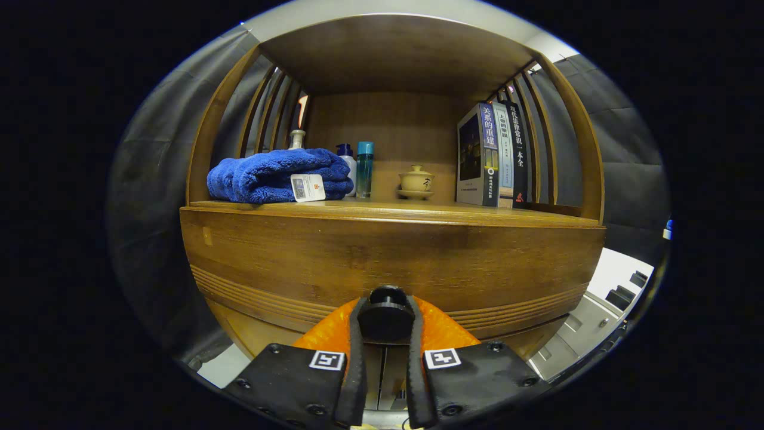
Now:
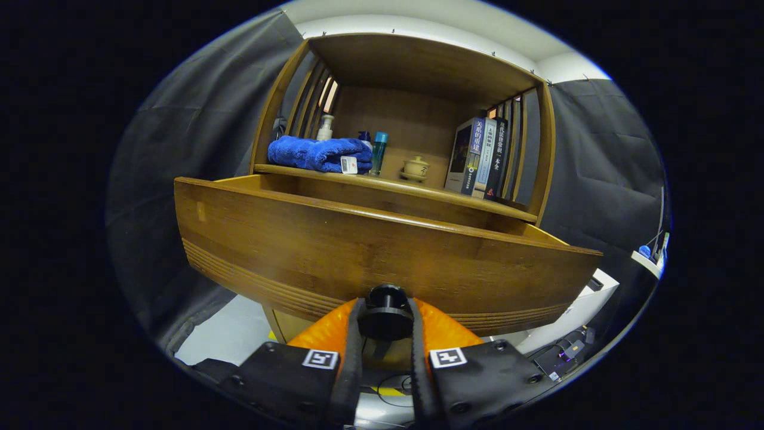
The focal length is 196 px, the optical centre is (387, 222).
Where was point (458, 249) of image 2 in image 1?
moved
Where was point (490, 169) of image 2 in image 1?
[514, 167]
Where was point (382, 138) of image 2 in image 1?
[366, 149]
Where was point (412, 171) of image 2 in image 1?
[412, 186]
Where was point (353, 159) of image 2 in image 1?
[316, 177]
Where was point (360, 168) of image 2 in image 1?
[331, 190]
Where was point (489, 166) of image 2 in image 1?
[512, 163]
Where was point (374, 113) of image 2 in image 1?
[354, 122]
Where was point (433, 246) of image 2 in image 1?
moved
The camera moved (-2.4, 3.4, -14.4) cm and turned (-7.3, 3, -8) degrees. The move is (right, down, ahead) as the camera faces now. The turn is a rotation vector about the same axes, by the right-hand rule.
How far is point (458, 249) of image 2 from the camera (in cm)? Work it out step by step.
Same point in image 1: it moved, so can't triangulate
Estimated depth: about 13.2 cm
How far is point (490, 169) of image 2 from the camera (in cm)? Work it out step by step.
Same point in image 1: (514, 167)
Lens distortion: too large to triangulate
Estimated depth: about 45.0 cm
